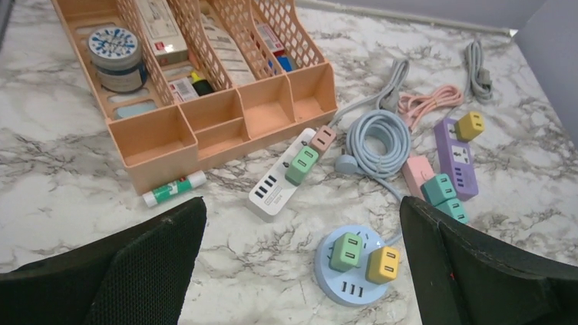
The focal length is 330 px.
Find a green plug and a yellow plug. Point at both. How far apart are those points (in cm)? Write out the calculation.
Green plug: pixel (302, 165), depth ≈ 45.2 cm
Yellow plug: pixel (383, 264), depth ≈ 42.2 cm
Difference across the image ≈ 16.3 cm
Depth difference = 45.2 - 42.2 = 3.0 cm
Total distance = √(difference across the image² + depth difference²) = √(16.3² + 3.0²) = 16.6 cm
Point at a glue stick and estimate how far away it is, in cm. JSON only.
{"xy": [173, 189], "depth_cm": 44.0}
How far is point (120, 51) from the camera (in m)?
0.444
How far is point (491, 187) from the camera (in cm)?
64.0
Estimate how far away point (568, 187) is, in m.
0.709
